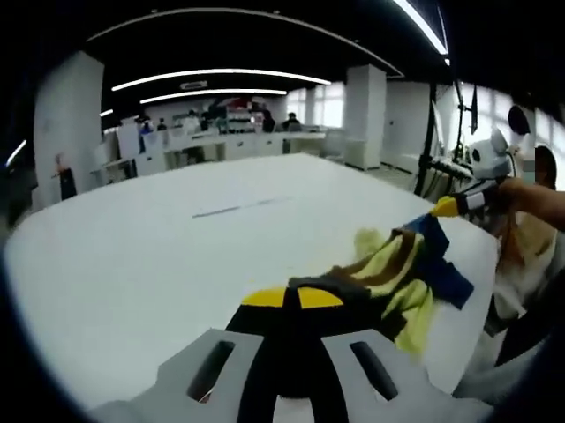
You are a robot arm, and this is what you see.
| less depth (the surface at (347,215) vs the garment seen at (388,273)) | The garment seen at (388,273) |
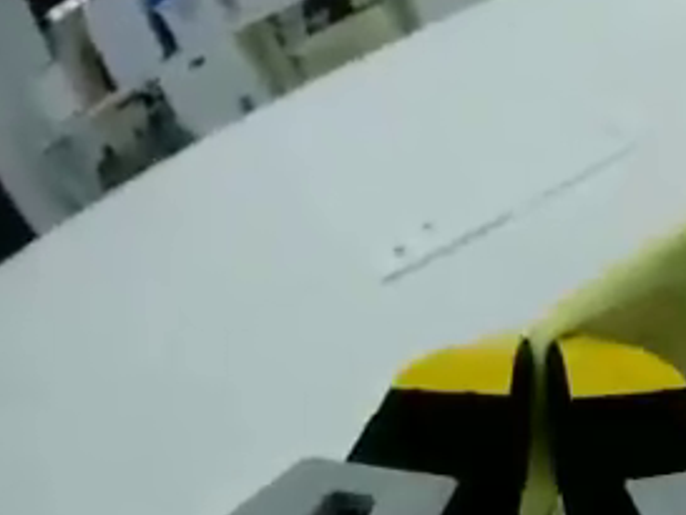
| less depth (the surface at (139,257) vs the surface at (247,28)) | The surface at (139,257) |
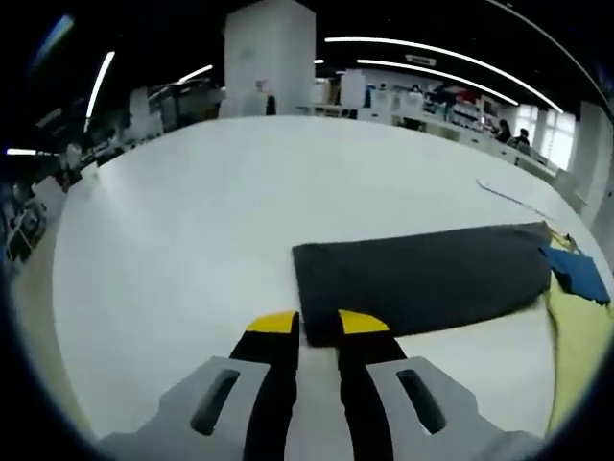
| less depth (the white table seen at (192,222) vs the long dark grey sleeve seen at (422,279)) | The long dark grey sleeve |
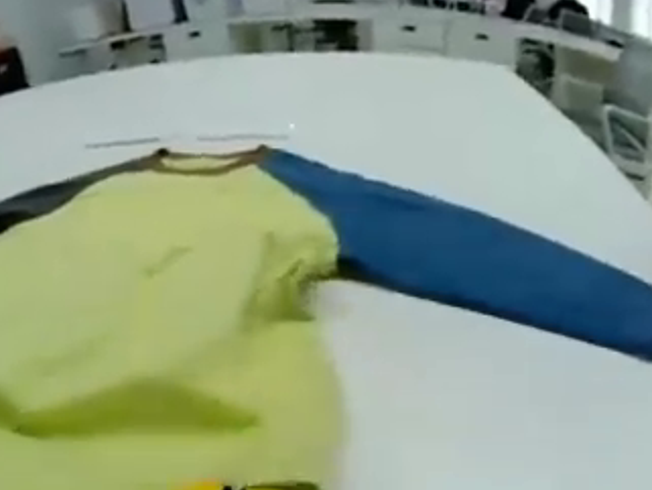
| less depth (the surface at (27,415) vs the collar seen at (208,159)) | The surface at (27,415) |
